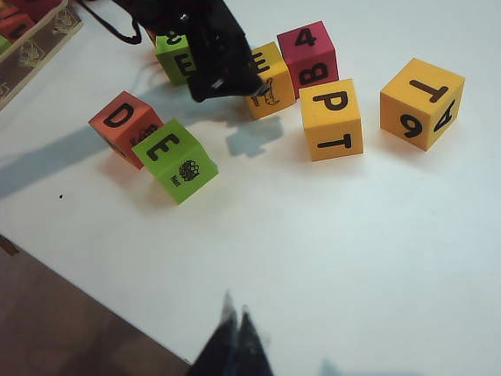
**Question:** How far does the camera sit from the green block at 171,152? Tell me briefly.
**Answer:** Looks like 14.5 in.

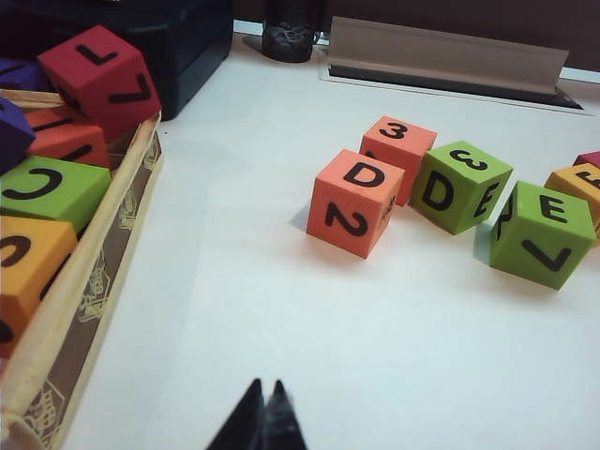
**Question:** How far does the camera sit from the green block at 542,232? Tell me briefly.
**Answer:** Looks like 11.4 in.

